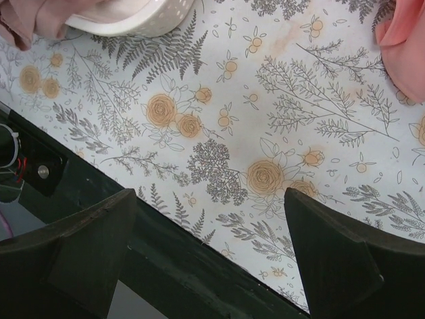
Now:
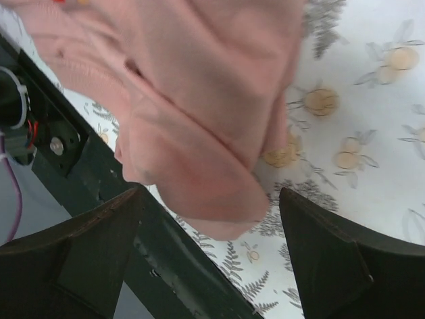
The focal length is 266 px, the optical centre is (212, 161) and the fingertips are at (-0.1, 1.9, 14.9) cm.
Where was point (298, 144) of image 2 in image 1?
[199, 120]
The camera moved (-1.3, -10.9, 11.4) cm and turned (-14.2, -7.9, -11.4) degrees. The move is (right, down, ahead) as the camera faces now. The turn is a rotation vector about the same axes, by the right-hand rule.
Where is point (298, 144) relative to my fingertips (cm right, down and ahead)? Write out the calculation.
Same point in image 1: (199, 120)
Lens distortion: small
Without the rotation = (199, 120) rotated by (14.2, 7.9, 11.4) degrees = (252, 50)
Disparity in y = 50 − 144 = -94 px
Pixels from centre = 50 − 161 = -111 px
Depth = (focal length × move down − pixels from centre × move ahead) ÷ disparity = (266 × (-10.9) − (-111) × 11.4) ÷ (-94) = (-2899.4 − (-1265.4)) ÷ (-94) = -1634 ÷ (-94) = 17.4 cm
Right of the camera = (x − centre x) × depth ÷ focal length = (298 − 212) × 17.4 ÷ 266 = 5.6 cm
Down from the camera = (y − centre y) × depth ÷ focal length = (144 − 161) × 17.4 ÷ 266 = -1.1 cm
Offset = (right, down, depth) − fingertips = (5.6, -1.1, 17.4) − (-0.1, 1.9, 14.9) = (5.7, -3.0, 2.5) cm
Would the fingertips close on that exact spot? no
